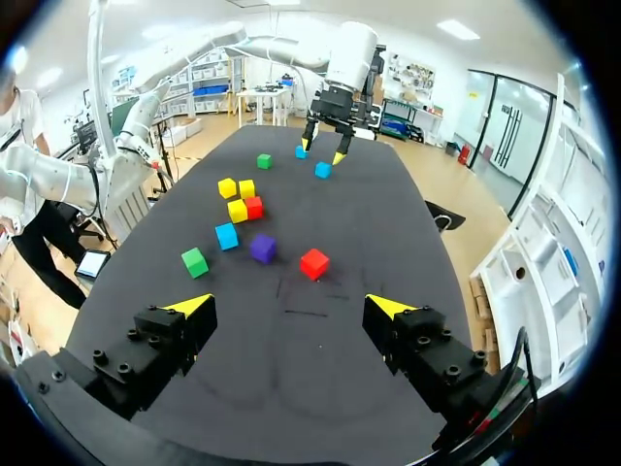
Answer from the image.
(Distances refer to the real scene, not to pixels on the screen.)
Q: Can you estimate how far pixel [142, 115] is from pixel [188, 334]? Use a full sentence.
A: Pixel [142, 115] lies at a distance from pixel [188, 334] of about 87.0 centimetres.
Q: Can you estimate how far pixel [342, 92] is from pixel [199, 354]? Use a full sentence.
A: Pixel [342, 92] lies at a distance from pixel [199, 354] of about 56.1 centimetres.
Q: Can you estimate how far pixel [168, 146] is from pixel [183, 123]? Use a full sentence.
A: Pixel [168, 146] lies at a distance from pixel [183, 123] of about 63.5 centimetres.
